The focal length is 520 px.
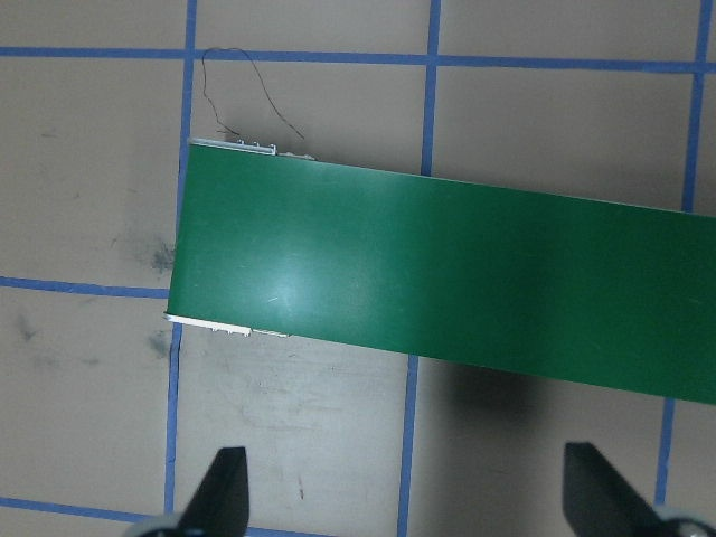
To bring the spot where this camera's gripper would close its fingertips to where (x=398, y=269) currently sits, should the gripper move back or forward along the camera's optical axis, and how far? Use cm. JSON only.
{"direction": "forward", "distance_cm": 27.7}

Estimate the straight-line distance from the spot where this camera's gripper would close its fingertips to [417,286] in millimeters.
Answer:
281

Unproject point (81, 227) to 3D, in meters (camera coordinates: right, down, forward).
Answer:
(-0.292, -0.041, 0.535)

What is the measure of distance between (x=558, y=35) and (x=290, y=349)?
1.301 ft

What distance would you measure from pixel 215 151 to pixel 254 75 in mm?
116

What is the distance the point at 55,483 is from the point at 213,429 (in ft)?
0.612

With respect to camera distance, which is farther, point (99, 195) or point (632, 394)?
point (99, 195)

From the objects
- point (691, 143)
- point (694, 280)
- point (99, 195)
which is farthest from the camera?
point (99, 195)

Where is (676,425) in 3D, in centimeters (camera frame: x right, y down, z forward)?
(29.6, 14.9, 48.7)

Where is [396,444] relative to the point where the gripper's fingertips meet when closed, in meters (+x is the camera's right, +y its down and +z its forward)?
(0.021, 0.117, 0.352)

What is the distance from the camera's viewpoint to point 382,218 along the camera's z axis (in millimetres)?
438

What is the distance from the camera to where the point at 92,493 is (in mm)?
544

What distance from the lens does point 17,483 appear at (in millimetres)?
552

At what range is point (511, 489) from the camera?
1.651ft

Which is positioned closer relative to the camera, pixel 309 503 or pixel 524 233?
pixel 524 233

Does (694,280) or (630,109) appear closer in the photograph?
(694,280)

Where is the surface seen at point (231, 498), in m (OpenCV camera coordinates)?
(-0.033, 0.057, 0.128)

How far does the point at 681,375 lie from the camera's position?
16.46 inches

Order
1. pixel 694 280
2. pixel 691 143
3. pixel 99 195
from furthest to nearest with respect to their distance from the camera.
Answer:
1. pixel 99 195
2. pixel 691 143
3. pixel 694 280

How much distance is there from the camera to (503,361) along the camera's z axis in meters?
0.430

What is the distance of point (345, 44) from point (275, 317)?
27.3 cm

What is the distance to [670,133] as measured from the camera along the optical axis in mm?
479

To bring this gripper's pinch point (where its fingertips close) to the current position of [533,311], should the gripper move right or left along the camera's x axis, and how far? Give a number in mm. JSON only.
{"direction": "right", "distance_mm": 129}

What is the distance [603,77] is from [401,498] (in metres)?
0.449

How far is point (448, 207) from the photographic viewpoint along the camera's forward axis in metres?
0.435

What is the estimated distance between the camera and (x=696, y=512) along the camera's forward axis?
0.488 metres

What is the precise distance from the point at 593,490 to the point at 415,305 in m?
0.310
